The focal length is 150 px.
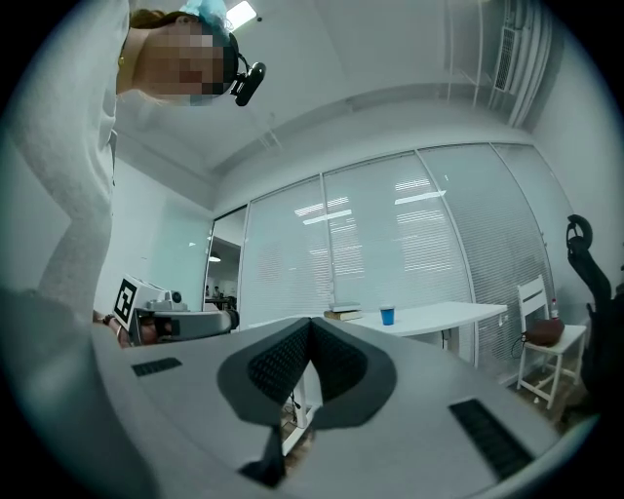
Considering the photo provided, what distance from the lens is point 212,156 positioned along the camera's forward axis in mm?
2245

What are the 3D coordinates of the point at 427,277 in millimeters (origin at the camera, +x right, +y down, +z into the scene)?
(897, 254, 909)

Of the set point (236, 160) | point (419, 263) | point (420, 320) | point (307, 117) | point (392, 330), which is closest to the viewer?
point (392, 330)

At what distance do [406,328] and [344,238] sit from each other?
89.9 centimetres

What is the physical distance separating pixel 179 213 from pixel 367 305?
2798 mm

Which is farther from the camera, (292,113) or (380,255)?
(292,113)

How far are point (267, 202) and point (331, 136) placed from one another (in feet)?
4.19

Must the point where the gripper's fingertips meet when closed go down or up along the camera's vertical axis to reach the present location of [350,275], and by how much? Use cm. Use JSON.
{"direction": "down", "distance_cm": 20.9}

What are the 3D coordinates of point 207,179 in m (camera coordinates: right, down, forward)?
(-1.961, -1.244, 2.411)

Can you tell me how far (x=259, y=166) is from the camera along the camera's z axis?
7.350 feet

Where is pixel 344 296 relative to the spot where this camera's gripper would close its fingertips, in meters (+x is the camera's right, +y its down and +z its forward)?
(0.305, 0.378, 1.023)

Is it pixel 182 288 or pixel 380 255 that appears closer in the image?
pixel 380 255

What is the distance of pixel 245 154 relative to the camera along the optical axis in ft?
8.09

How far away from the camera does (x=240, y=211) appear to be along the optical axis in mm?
2194

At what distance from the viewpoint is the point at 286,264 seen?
56.61 inches

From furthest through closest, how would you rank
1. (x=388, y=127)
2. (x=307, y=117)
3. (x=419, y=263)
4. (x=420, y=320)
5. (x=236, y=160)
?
(x=236, y=160), (x=307, y=117), (x=388, y=127), (x=419, y=263), (x=420, y=320)

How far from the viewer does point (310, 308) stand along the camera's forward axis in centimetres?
119.8

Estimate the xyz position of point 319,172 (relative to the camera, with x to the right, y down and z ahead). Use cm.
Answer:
(13.5, -83.8, 161.8)

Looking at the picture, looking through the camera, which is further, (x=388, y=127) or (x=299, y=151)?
(x=299, y=151)

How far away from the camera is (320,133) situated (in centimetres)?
190.0

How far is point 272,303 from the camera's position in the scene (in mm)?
1356

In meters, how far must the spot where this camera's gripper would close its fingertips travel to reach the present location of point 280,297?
1.35

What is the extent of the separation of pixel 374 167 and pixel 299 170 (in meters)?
0.92

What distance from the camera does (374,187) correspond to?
1.31 meters

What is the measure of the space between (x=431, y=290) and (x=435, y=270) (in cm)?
15.7

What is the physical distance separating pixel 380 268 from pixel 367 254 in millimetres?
157

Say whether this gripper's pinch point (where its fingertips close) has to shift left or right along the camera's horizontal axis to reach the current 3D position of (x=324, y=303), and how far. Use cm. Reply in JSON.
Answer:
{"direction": "right", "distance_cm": 14.3}
